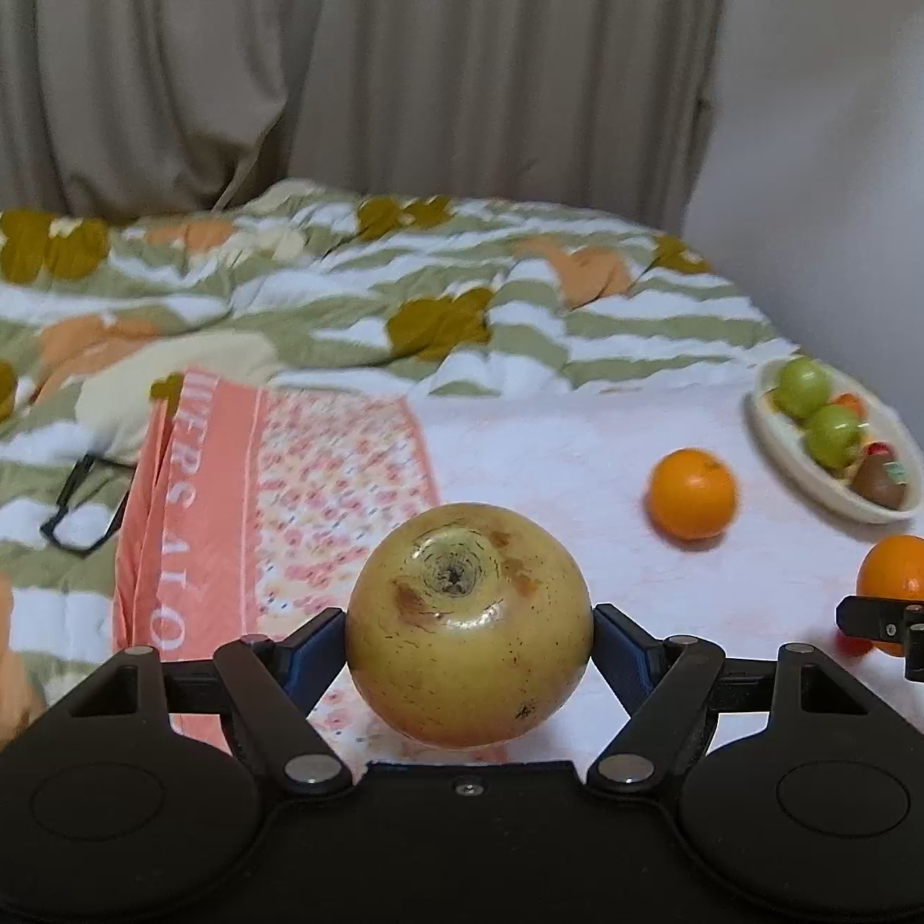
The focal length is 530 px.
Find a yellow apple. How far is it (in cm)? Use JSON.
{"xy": [468, 627], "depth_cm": 11.9}
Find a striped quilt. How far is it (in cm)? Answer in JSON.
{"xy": [69, 322], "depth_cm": 63.0}
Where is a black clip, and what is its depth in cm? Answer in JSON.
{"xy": [84, 466], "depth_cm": 53.6}
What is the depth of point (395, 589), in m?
0.127
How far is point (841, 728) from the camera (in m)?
0.061
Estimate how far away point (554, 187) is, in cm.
134.7
